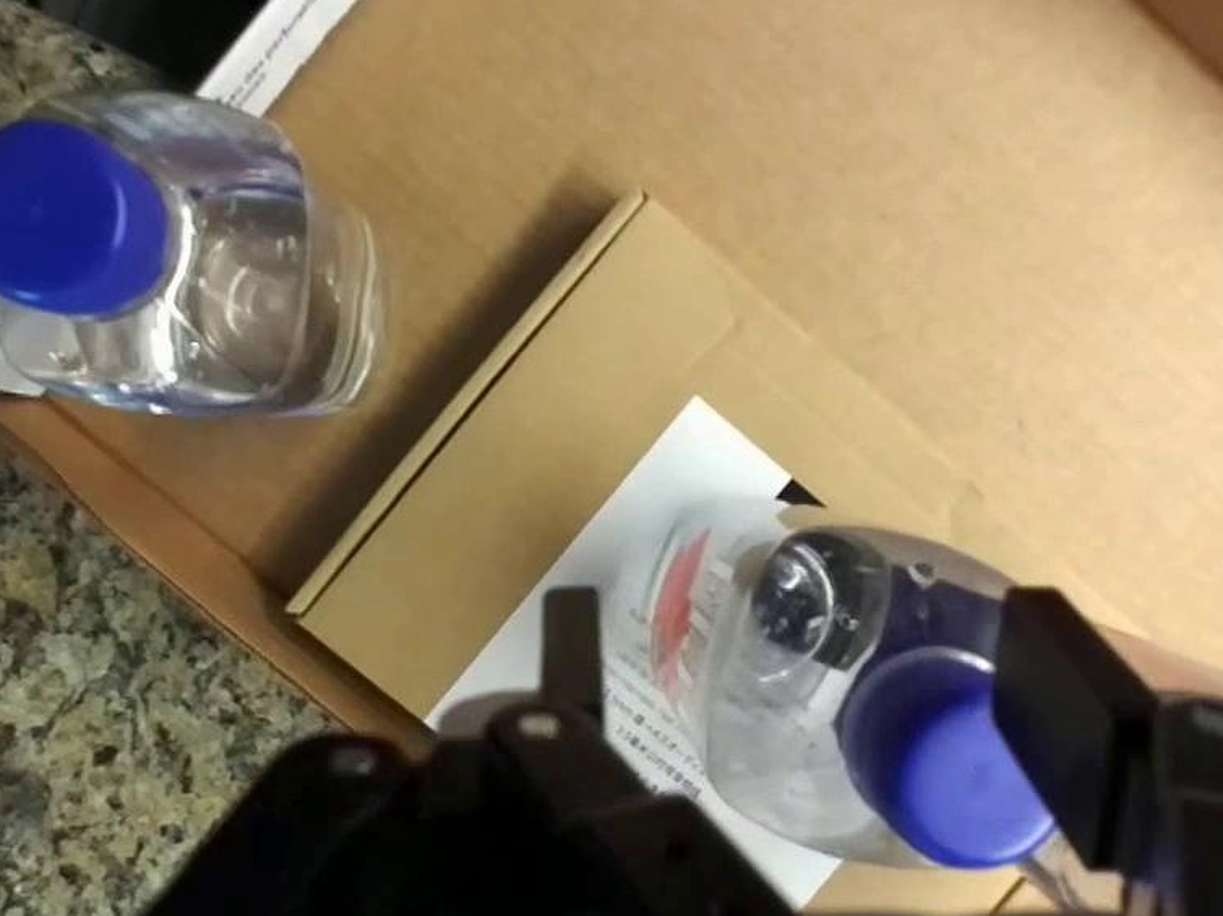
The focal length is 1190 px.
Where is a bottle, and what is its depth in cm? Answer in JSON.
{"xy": [172, 265], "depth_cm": 21.1}
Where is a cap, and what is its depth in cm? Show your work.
Pixel: (57, 203)
Opposite edges: (45, 310), (74, 125)
Size in pixels = √((74 − 45)² + (310 − 125)²) = 187 px
Actual size ≈ 3.0 cm
Depth = focal length × actual size ÷ size in pixels = 1190 × 3.0 ÷ 187 = 19.1 cm
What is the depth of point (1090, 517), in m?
0.388
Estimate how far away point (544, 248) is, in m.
0.374
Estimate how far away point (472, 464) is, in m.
0.355
